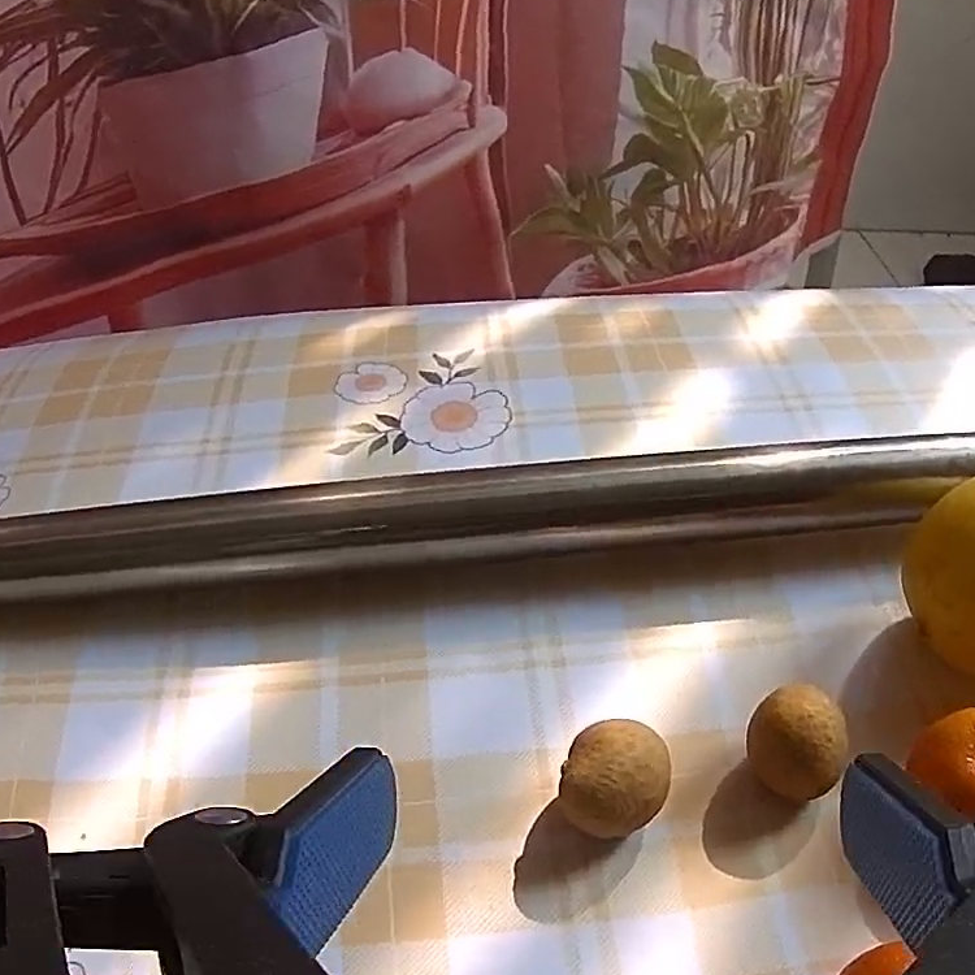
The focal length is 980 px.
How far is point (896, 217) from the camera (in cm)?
141.0
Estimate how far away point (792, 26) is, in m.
0.78
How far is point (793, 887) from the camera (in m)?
0.22
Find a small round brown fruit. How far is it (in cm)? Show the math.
Pixel: (614, 779)
Endpoints: (600, 840), (629, 720)
Span in the image = sqrt((629 - 600)^2 + (840 - 720)^2) = 123 px
True span: about 2.9 cm
Depth = focal length * true span / span in the image = 980 * 2.9 / 123 = 23.1 cm
